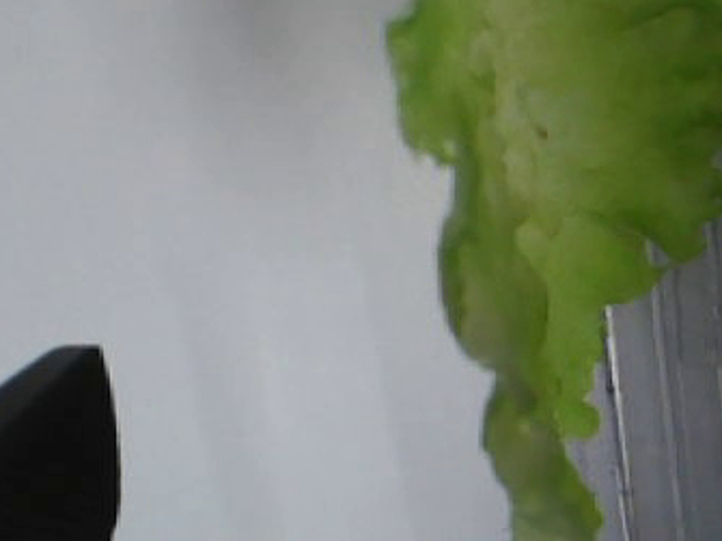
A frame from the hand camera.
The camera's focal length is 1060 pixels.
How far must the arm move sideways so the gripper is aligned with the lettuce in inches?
right by 0.8 inches
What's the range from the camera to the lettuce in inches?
6.7 inches
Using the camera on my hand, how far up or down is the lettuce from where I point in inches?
up by 1.0 inches
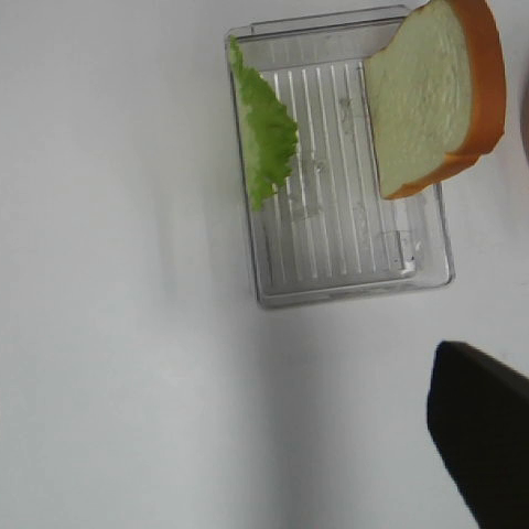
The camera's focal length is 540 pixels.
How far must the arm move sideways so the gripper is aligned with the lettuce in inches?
right by 1.9 inches
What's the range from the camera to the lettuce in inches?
15.8 inches
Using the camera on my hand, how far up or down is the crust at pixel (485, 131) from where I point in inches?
up by 1.0 inches
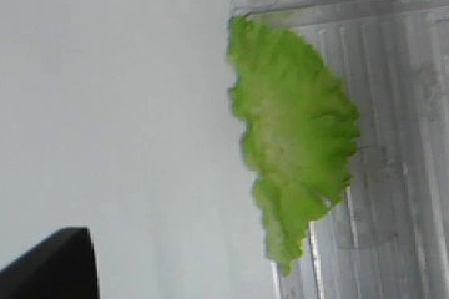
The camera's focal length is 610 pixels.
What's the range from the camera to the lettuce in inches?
11.9 inches
